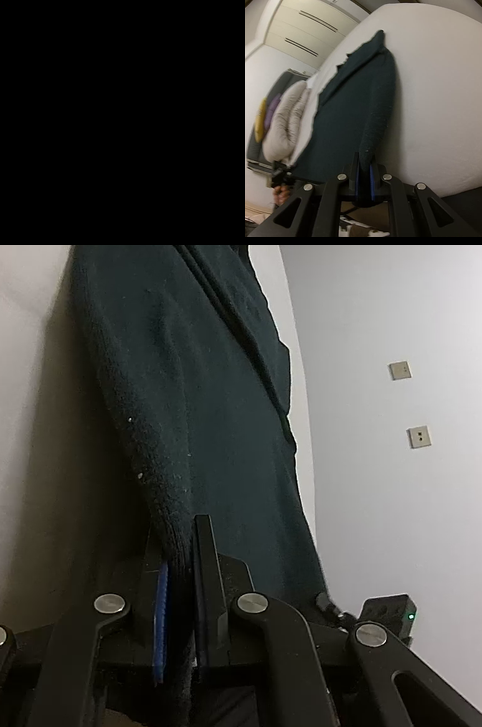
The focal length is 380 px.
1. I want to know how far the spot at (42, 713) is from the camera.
4.7 cm
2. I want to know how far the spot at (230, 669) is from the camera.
7.0 cm
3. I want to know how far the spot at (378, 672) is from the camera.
6.4 cm
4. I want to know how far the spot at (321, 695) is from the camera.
5.8 cm
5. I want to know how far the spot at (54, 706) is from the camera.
4.9 cm
